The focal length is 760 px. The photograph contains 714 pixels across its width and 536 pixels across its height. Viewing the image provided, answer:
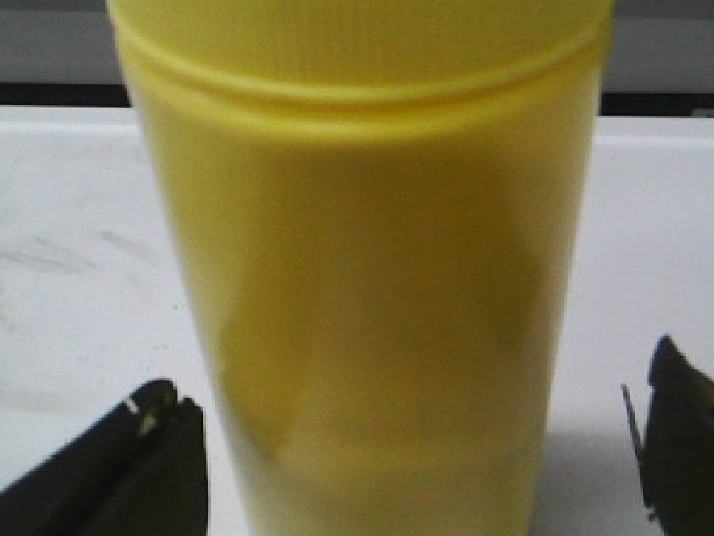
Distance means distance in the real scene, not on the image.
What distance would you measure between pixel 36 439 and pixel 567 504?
147mm

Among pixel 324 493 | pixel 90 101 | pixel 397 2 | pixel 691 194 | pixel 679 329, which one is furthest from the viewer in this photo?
pixel 90 101

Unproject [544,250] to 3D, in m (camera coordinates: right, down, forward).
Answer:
(0.026, -0.002, 0.106)

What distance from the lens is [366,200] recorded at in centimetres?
8.5

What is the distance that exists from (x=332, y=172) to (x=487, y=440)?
2.31 inches

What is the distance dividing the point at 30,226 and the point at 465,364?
23.5cm

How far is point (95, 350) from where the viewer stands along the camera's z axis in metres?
0.248

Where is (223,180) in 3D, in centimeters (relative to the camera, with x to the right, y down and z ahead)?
(-1.6, -1.0, 9.0)

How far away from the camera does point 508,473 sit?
0.136 m

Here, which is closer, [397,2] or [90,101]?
[397,2]

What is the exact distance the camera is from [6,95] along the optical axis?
368 mm

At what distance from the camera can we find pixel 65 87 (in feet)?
1.191

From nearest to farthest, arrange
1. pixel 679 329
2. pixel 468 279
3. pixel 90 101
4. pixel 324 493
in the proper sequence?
pixel 468 279 → pixel 324 493 → pixel 679 329 → pixel 90 101

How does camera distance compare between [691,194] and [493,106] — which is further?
[691,194]

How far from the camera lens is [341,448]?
0.378ft

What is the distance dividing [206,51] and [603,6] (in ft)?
0.165

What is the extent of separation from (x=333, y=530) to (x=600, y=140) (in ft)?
0.790

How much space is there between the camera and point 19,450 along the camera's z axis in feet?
0.731

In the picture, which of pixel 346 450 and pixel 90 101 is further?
pixel 90 101

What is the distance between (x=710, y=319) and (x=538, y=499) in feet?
0.299

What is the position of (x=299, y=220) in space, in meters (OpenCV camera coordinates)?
(-0.007, -0.005, 0.088)

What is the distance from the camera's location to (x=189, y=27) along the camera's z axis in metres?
0.080

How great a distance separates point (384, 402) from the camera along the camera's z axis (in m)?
0.108
